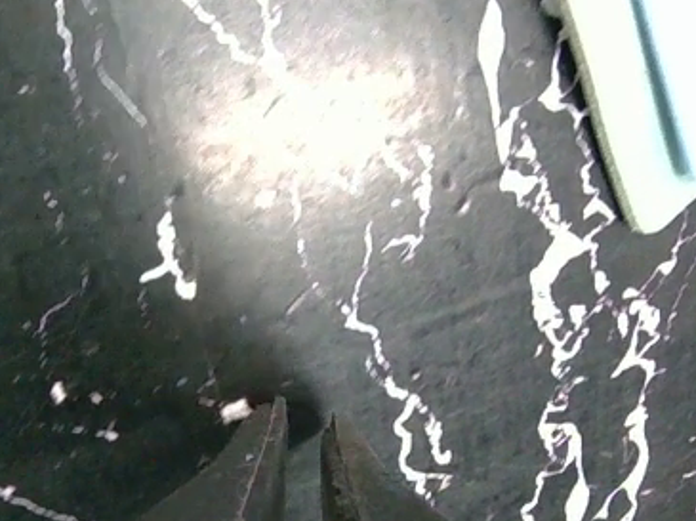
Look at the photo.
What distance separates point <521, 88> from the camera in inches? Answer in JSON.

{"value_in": 5.7}

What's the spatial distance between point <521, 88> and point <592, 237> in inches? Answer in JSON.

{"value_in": 1.5}

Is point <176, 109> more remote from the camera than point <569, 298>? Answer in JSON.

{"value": false}

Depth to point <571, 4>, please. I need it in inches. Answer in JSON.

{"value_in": 5.3}

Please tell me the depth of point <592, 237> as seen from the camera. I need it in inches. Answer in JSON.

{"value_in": 6.4}

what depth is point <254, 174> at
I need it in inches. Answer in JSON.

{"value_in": 5.1}

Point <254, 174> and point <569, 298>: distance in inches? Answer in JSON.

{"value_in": 3.0}

